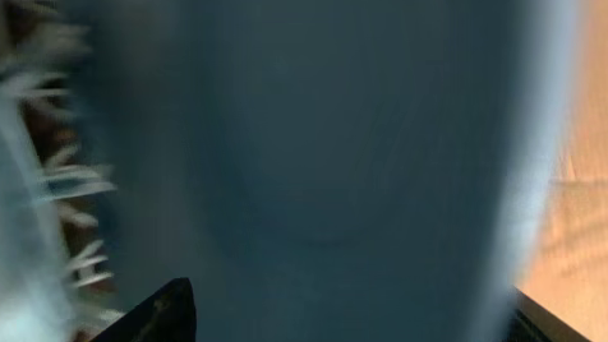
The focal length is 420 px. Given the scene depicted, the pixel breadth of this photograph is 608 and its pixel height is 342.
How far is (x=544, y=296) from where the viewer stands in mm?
470

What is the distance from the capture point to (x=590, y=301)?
0.437m

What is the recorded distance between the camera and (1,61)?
0.209m

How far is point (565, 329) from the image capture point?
0.067 m

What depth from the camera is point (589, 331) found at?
0.059m

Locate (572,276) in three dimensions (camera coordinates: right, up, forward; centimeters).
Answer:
(30.5, -12.0, 44.5)

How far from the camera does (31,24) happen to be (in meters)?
0.213

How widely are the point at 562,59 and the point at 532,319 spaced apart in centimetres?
43.7

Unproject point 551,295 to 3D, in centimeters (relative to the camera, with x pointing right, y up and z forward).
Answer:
(29.0, -14.6, 46.5)

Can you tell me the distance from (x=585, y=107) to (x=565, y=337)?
0.437 m

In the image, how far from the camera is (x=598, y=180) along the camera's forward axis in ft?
1.353

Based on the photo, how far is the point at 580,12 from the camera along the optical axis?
0.396 metres

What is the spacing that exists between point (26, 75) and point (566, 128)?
1.545ft

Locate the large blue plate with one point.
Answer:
[317, 123]
